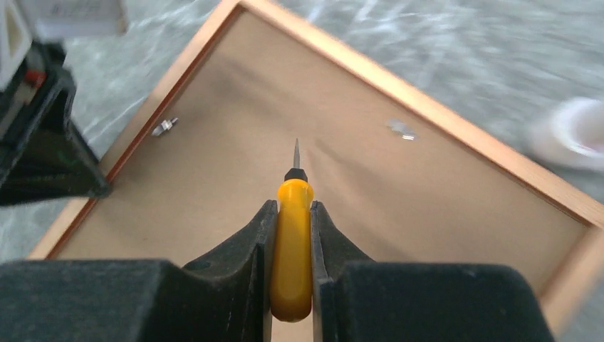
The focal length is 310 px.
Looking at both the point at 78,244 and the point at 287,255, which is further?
the point at 78,244

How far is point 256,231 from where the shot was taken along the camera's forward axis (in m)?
0.103

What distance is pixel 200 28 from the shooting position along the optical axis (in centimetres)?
26.6

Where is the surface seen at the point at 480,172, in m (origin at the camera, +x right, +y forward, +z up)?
(0.126, 0.224, -0.002)

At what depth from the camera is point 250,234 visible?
0.100m

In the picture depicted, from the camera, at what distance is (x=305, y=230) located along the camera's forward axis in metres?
0.118

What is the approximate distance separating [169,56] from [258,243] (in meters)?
0.256

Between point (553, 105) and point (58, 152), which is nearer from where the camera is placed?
point (58, 152)

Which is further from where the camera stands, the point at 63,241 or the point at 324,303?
the point at 63,241

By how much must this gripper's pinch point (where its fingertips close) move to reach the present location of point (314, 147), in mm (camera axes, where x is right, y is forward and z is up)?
(11, 90, 36)

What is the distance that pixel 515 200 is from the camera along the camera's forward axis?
0.714ft

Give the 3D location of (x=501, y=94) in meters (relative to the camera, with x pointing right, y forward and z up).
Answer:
(0.146, 0.231, 0.057)

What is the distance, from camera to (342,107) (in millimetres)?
243

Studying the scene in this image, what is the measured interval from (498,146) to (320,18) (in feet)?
0.569

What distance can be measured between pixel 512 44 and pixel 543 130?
8.3cm

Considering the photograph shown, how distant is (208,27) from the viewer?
0.264 metres

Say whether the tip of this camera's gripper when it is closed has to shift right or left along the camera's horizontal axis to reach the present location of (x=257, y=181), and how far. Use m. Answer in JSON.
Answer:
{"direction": "left", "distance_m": 0.034}

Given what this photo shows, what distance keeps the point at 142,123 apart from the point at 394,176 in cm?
21.4

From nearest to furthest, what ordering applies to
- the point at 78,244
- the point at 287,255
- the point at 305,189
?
the point at 287,255
the point at 305,189
the point at 78,244

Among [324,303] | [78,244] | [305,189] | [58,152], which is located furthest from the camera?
[78,244]

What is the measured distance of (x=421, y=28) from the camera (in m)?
0.248

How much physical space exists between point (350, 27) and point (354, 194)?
0.140 meters

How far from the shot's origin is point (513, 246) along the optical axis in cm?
21.5

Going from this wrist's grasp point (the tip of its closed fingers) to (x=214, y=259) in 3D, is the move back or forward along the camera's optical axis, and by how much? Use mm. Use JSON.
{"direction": "back", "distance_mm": 71}

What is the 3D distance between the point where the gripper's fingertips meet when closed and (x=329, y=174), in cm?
8.9

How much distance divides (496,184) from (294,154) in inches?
5.83

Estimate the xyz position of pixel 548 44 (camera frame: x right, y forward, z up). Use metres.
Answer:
(0.182, 0.230, 0.094)
